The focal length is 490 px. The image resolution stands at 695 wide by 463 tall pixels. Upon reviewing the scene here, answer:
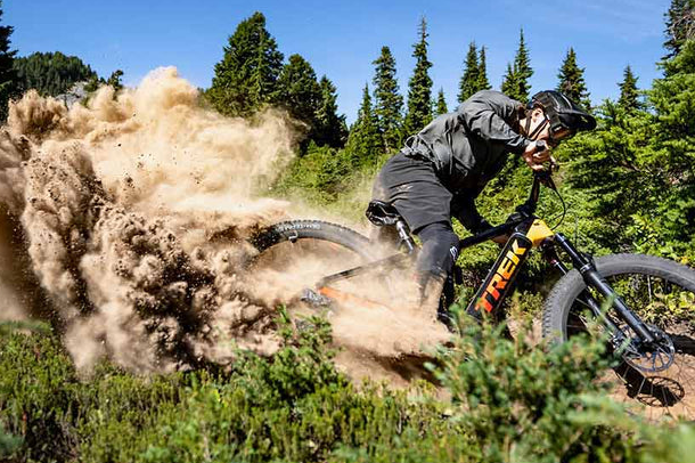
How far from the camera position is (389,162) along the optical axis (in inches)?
185

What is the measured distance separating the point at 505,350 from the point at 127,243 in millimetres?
2801

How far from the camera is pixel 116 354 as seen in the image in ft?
12.2

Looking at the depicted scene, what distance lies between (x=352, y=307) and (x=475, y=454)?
2065 millimetres

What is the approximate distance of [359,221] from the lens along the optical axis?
754cm

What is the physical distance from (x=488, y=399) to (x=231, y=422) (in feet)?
4.53

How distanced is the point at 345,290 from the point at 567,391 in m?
2.22

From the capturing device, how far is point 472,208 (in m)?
5.00

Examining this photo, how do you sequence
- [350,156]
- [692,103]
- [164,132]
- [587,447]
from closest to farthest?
[587,447] < [164,132] < [692,103] < [350,156]

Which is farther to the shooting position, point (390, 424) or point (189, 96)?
point (189, 96)

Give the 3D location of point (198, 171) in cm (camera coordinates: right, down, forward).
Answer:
(-144, -58, 446)

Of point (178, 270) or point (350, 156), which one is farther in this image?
point (350, 156)

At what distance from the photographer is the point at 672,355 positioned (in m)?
3.84

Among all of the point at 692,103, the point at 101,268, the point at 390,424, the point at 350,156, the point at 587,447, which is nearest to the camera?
the point at 587,447

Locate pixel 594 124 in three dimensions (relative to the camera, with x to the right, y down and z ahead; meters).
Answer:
(1.66, -0.76, 3.87)

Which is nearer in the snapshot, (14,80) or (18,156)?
(18,156)

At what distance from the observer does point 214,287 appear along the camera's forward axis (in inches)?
163

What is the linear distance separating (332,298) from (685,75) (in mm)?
5663

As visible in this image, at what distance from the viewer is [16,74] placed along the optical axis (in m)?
31.9

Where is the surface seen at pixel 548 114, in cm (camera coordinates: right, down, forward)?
(145, -89, 406)

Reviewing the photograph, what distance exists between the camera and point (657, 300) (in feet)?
17.1

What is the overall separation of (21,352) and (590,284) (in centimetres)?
475

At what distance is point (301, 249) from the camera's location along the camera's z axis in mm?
5172
